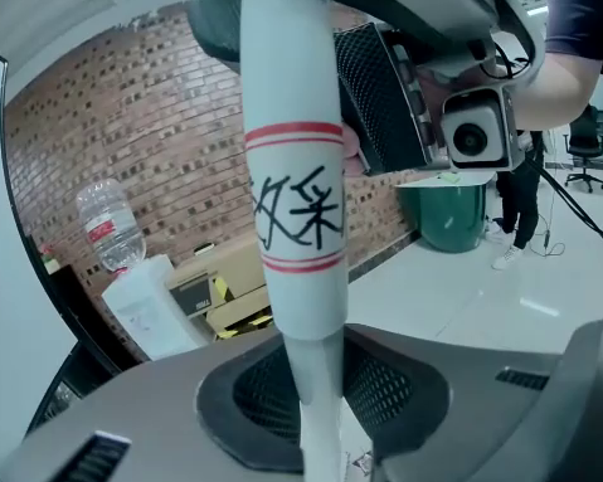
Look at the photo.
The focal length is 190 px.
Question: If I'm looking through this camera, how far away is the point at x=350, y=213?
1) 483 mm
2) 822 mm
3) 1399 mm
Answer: 3

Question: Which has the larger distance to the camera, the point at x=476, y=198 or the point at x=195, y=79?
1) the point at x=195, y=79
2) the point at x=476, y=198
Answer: 2

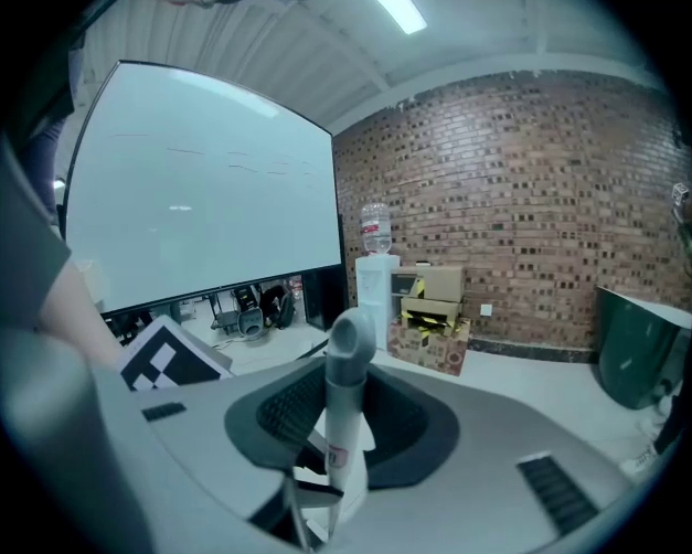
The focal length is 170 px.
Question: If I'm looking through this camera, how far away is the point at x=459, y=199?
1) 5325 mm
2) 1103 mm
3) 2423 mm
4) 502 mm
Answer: 2

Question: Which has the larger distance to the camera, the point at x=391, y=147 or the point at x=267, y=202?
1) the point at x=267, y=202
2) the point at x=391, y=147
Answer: 2

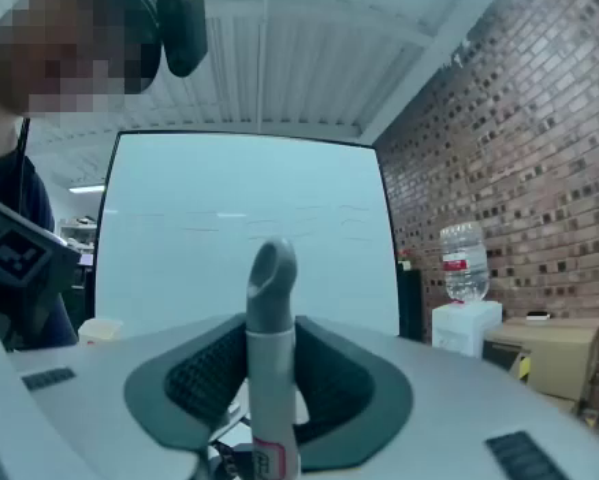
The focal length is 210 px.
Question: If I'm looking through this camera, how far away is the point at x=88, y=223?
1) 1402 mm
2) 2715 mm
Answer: 2

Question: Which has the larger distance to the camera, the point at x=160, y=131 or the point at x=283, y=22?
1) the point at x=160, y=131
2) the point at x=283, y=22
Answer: 2

